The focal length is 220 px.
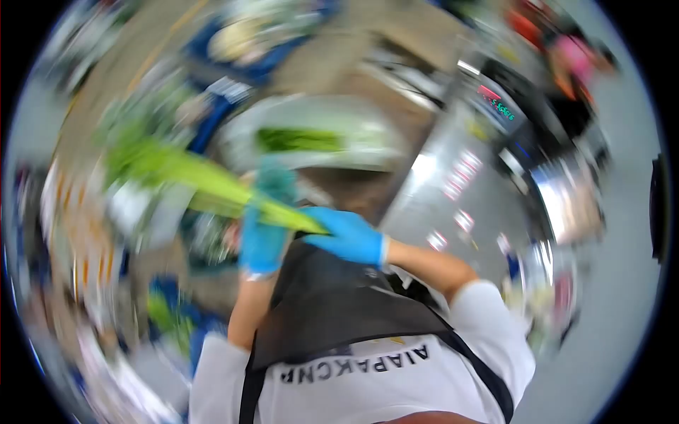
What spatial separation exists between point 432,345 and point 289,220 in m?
0.265

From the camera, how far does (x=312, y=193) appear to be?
101.5 cm

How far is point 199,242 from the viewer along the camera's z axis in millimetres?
1227

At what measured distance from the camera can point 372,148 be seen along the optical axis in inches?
24.73

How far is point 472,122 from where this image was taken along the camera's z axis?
647 millimetres

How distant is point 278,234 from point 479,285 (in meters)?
0.340

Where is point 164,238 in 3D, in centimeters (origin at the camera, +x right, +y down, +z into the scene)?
(-130.7, 21.8, 128.3)

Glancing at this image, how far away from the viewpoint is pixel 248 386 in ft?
0.530

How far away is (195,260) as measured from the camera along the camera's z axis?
1.275 metres

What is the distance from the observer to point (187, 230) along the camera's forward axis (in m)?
1.229

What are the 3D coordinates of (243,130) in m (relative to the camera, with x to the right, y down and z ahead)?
(-0.234, -0.203, 0.493)

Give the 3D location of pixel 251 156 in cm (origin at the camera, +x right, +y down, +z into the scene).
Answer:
(-20.3, -13.1, 49.1)

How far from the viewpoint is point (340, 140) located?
0.663 meters

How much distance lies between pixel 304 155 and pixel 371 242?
0.475 meters

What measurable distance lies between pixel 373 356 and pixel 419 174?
572 millimetres

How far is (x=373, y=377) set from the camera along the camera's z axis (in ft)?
0.550

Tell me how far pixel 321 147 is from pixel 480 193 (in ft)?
1.987
